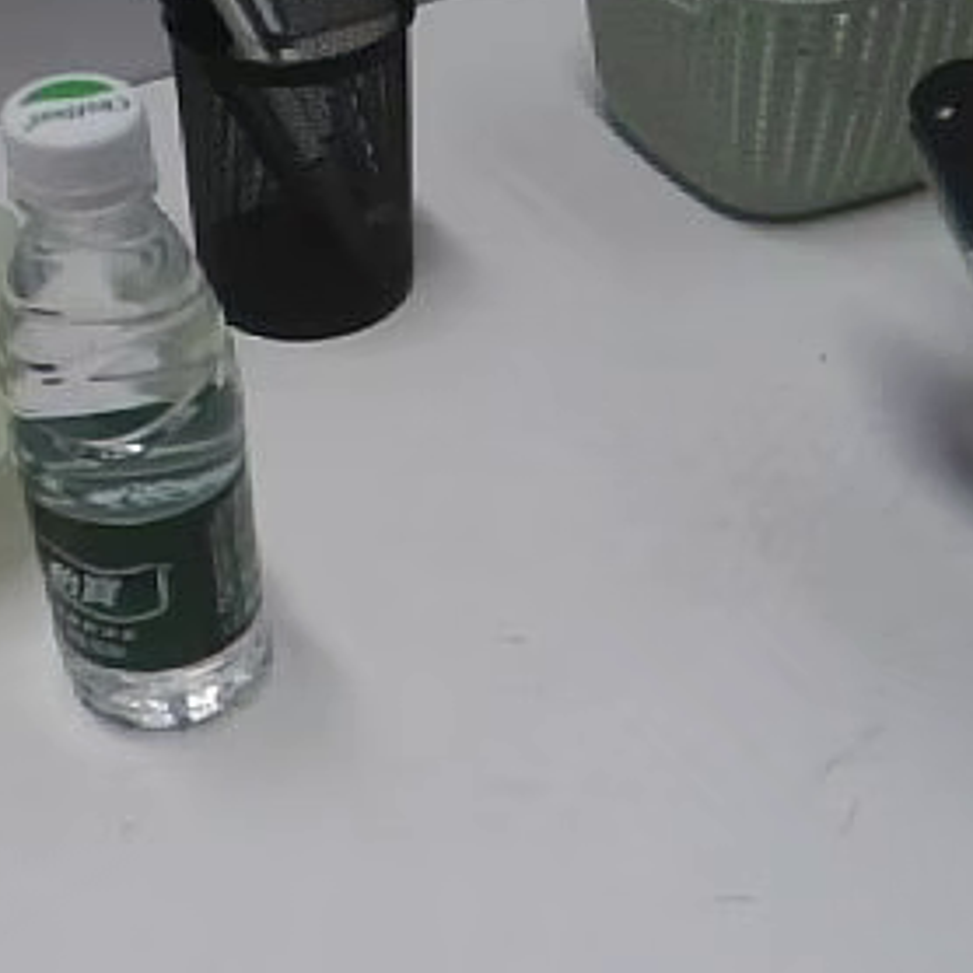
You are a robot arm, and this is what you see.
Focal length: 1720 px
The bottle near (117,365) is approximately 2.1 inches in width.
